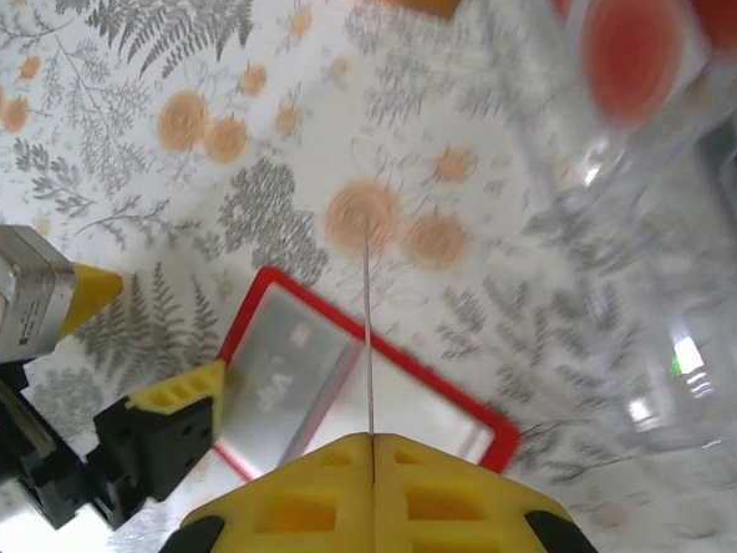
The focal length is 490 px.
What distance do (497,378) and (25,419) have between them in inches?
7.99

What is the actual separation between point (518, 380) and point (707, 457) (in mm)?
75

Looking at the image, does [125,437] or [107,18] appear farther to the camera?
[107,18]

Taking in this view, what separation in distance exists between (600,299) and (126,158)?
0.998 ft

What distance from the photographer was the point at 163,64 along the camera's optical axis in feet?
1.06

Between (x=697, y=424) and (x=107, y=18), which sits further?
(x=107, y=18)

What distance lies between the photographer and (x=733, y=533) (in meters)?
0.18

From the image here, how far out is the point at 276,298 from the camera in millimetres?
269

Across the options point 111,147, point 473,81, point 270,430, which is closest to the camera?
point 473,81

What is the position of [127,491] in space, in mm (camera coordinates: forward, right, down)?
(217, -108, 97)

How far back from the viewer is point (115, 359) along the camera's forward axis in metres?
0.31

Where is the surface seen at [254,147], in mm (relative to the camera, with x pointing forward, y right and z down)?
(287, -67, -76)

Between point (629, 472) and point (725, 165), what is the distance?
0.409 ft

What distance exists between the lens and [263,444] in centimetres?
26.4

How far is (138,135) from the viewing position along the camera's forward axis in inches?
12.82

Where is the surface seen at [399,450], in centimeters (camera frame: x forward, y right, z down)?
(8.3, 0.5, 3.0)

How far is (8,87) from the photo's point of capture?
0.39 metres

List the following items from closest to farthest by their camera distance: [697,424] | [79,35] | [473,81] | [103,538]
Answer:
1. [697,424]
2. [473,81]
3. [103,538]
4. [79,35]

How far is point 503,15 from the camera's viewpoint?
237mm

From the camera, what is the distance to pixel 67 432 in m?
0.32

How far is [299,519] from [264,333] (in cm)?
20.2

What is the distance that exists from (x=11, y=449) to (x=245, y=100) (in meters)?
0.21

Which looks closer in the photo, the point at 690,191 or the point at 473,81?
the point at 690,191
